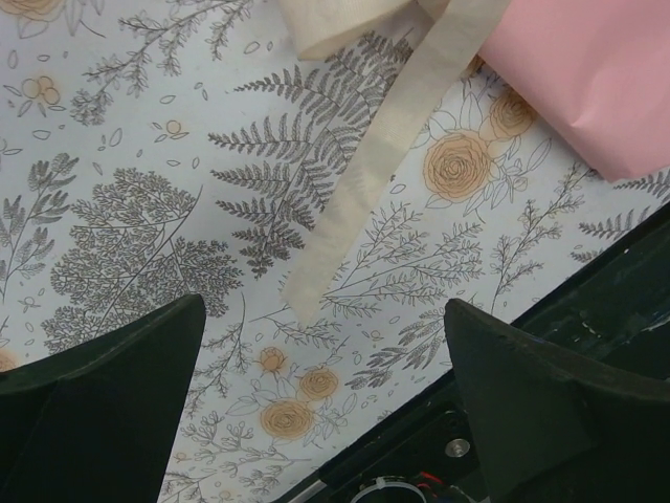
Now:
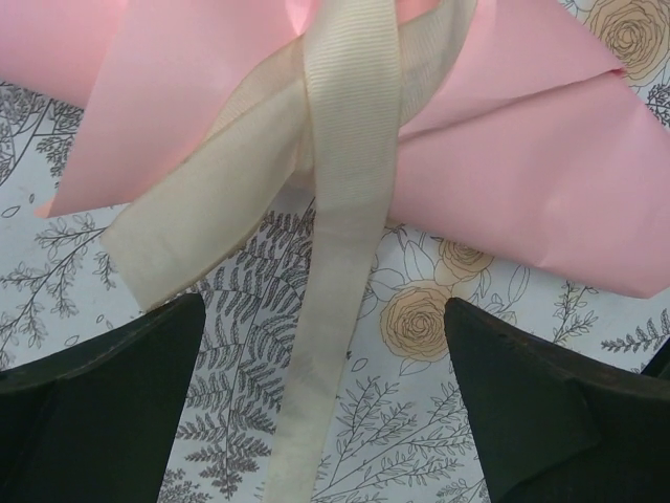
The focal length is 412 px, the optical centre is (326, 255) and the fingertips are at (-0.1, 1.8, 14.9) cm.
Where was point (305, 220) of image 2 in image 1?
[397, 48]
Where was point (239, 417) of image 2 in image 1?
[288, 208]
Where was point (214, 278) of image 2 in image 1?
[307, 77]
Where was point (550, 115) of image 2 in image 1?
out of view
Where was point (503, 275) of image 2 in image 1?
[530, 144]
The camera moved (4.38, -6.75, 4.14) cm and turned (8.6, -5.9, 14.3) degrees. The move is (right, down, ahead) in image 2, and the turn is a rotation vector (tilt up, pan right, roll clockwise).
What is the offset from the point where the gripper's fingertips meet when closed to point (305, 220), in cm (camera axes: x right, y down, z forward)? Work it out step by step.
Match in image 1: (397, 48)
Lens distortion: small
Without the rotation = (397, 48) rotated by (-8.6, 5.9, -14.3) degrees = (391, 102)
Disparity in y = 102 - 220 = -118 px
Pixels from centre = 102 - 255 = -153 px
Depth = (focal length * move down - pixels from centre * move ahead) / disparity = (412 * (-6.75) - (-153) * 4.14) / (-118) = (-2781 - (-633.42)) / (-118) = -2147.58 / (-118) = 18.2 cm
Right of the camera = (x - centre x) * depth / focal length = (305 - 326) * 18.2 / 412 = -0.9 cm
Down from the camera = (y - centre y) * depth / focal length = (220 - 255) * 18.2 / 412 = -1.5 cm
From the fingertips = (right, down, depth) - fingertips = (-0.9, -1.5, 18.2) - (-0.1, 1.8, 14.9) = (-0.8, -3.3, 3.3) cm
Would closing now pinch that exact spot? no
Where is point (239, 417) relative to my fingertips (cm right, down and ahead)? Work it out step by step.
Match in image 1: (288, 208)
Lens distortion: small
Without the rotation = (288, 208) rotated by (-8.6, 5.9, -14.3) degrees = (328, 275)
Disparity in y = 275 - 417 = -142 px
Pixels from centre = 275 - 255 = 20 px
Depth = (focal length * move down - pixels from centre * move ahead) / disparity = (412 * (-6.75) - 20 * 4.14) / (-142) = (-2781 - 82.8) / (-142) = -2863.8 / (-142) = 20.2 cm
Right of the camera = (x - centre x) * depth / focal length = (239 - 326) * 20.2 / 412 = -4.3 cm
Down from the camera = (y - centre y) * depth / focal length = (417 - 255) * 20.2 / 412 = 7.9 cm
From the fingertips = (right, down, depth) - fingertips = (-4.3, 7.9, 20.2) - (-0.1, 1.8, 14.9) = (-4.2, 6.1, 5.3) cm
Would closing now pinch that exact spot? no
